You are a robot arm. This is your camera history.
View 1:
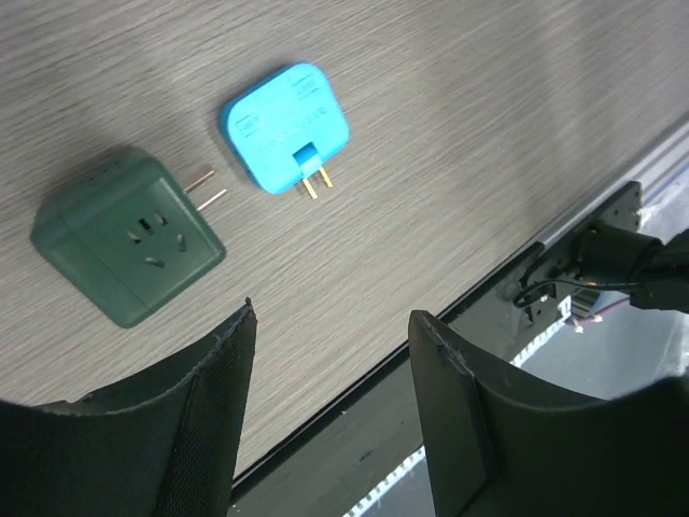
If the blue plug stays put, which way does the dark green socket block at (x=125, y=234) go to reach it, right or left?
Right.
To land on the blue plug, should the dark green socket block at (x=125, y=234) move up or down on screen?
Up.
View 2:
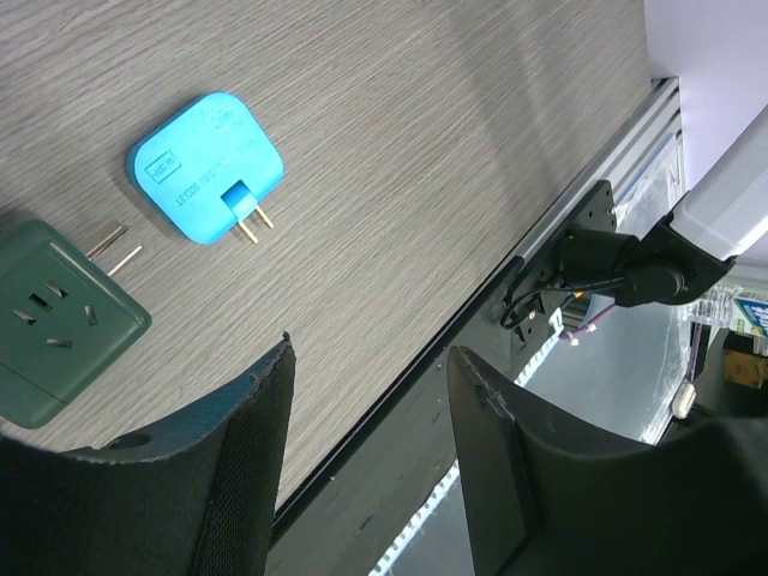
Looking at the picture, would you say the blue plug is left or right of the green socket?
Right.
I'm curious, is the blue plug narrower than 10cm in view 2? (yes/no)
Yes.
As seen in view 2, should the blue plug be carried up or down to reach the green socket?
Down.
